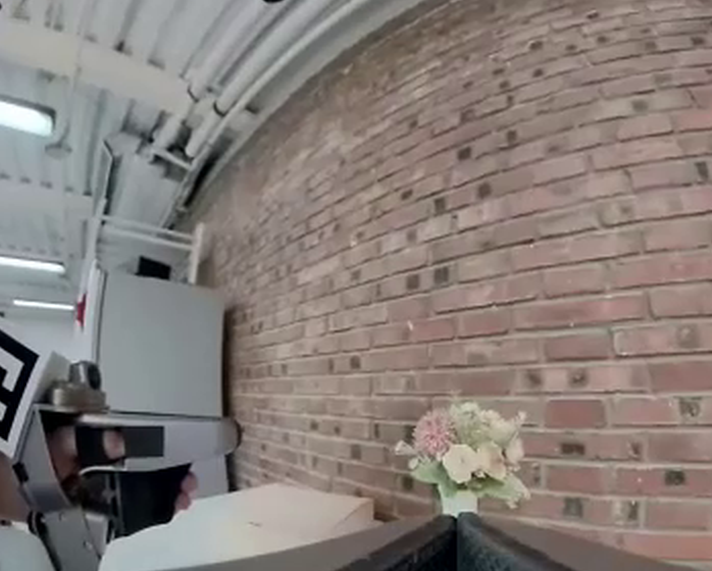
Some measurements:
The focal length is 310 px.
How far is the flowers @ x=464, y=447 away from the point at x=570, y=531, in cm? 34.4 centimetres
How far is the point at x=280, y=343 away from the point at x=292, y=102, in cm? 129.5 centimetres
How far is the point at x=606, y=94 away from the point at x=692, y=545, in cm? 90.6 centimetres
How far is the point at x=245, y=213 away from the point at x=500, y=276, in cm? 146.5 centimetres
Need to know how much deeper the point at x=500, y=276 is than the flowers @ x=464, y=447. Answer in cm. 27.9 centimetres
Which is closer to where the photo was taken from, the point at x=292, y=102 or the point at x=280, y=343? the point at x=280, y=343
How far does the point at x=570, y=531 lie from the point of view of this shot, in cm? 33.5 centimetres
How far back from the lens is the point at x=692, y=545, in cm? 17.3 centimetres
